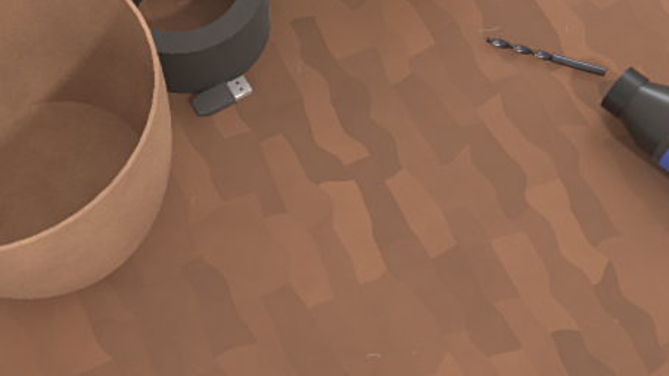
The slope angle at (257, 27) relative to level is 90°.
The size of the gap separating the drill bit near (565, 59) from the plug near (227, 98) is 155 millimeters.
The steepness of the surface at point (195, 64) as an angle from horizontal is 90°.
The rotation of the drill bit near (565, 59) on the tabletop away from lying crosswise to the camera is 18°.
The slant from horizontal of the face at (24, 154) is 0°.
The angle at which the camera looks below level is 66°.
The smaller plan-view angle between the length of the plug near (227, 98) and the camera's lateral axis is 30°.
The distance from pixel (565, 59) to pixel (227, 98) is 216 millimeters.
